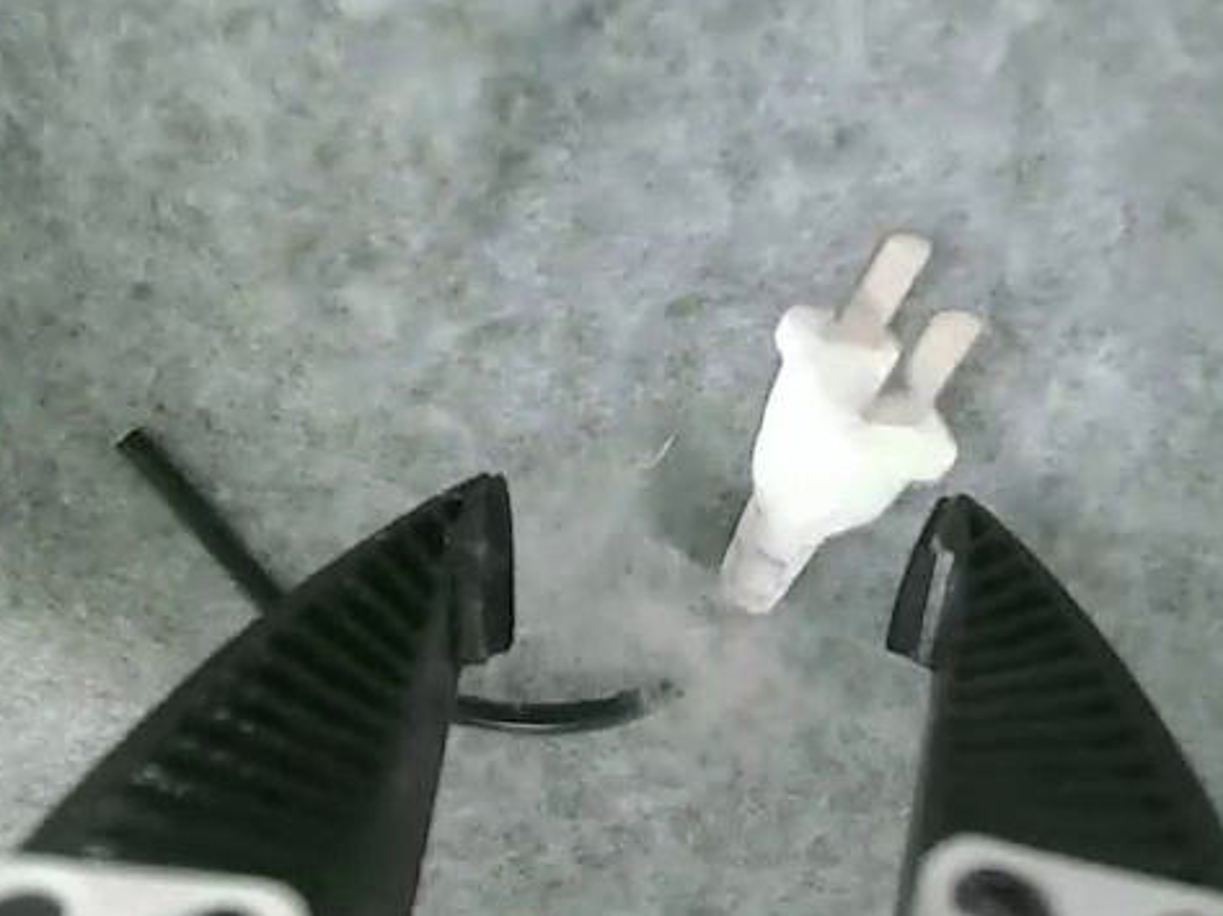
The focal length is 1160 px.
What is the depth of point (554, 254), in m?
0.144
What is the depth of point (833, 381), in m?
0.136
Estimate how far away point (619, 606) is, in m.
0.169
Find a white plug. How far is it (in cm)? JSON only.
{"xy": [844, 430], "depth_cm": 13.4}
